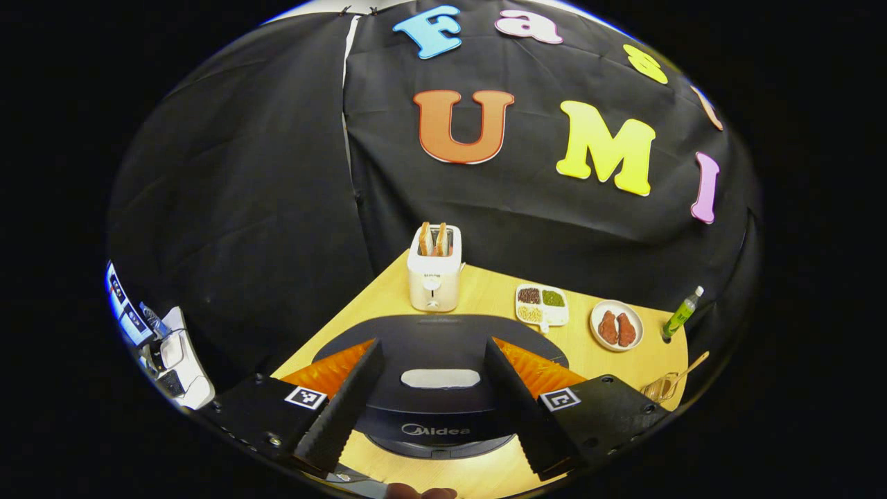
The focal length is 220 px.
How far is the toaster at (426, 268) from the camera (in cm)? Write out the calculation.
Actual span ≈ 11.2 cm
Edge pixels: (408, 269), (461, 267)
Apparent span = √((461 - 408)² + (269 - 267)²) = 53 px
Depth = focal length · actual span / apparent span = 220 · 11.2 / 53 = 46.5 cm
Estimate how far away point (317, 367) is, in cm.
9.1
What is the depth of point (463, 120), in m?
0.56
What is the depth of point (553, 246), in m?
0.67
